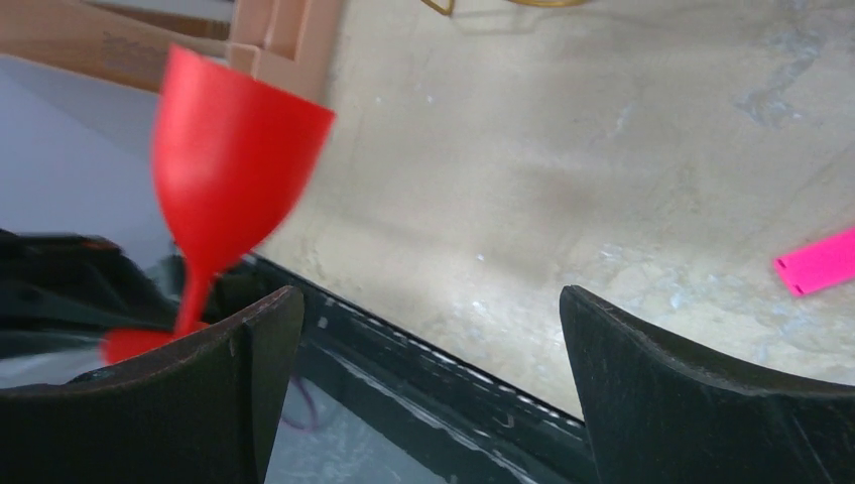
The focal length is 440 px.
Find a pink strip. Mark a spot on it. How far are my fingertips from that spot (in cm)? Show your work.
Where the fingertips would meet: pixel (430, 293), depth ≈ 15.0 cm
Pink strip: pixel (815, 267), depth ≈ 25.0 cm
Forward = object depth - fingertip depth = 25.0 - 15.0 = 10.0 cm
Right of the fingertips ≈ 22.1 cm
Down from the fingertips ≈ -0.4 cm
Straight-line distance = √(forward² + right² + down²) = √(10.0² + 22.1² + (-0.4)²) = 24.3 cm
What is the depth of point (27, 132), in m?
0.59
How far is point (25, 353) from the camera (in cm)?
23.8
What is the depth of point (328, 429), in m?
0.51
